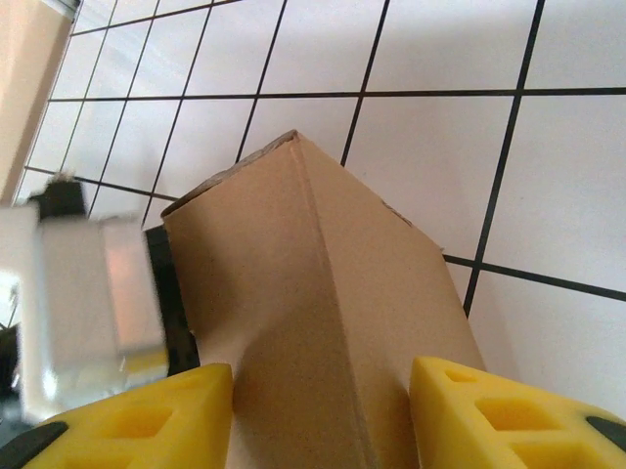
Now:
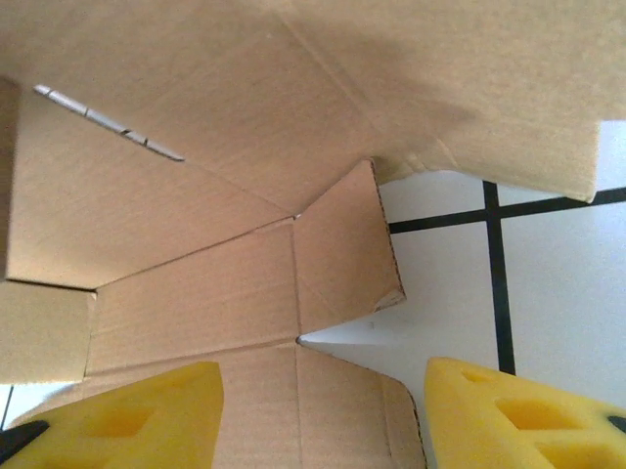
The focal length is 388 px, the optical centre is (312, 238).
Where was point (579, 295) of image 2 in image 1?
[503, 321]
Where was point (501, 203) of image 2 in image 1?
[483, 260]
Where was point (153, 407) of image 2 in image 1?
on the gripper
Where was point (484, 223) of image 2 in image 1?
[471, 268]
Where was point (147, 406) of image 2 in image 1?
on the gripper
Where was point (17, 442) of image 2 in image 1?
on the gripper
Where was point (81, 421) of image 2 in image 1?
on the gripper
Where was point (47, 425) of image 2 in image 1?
on the gripper
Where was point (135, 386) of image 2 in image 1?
on the gripper
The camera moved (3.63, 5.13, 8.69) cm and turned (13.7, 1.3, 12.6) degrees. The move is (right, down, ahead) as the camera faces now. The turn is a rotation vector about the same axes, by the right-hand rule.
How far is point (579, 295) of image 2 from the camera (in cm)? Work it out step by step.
Same point in image 1: (503, 321)
Lens distortion: small
With the camera's turn undone = (503, 321) rotated by (-13.7, -1.3, -12.6) degrees = (530, 376)
Disparity in y = 376 − 295 = 81 px
Pixels from centre = 376 − 238 = 138 px
Depth = (focal length × move down − pixels from centre × move ahead) / disparity = (388 × 5.13 − 138 × 8.69) / 81 = (1990.44 − 1199.22) / 81 = 791.22 / 81 = 9.8 cm
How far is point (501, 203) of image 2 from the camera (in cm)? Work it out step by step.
Same point in image 1: (483, 260)
Lens distortion: small
With the camera's turn undone = (483, 260) rotated by (-13.7, -1.3, -12.6) degrees = (489, 316)
Disparity in y = 316 − 203 = 113 px
Pixels from centre = 316 − 238 = 78 px
Depth = (focal length × move down − pixels from centre × move ahead) / disparity = (388 × 5.13 − 78 × 8.69) / 113 = (1990.44 − 677.82) / 113 = 1312.62 / 113 = 11.6 cm
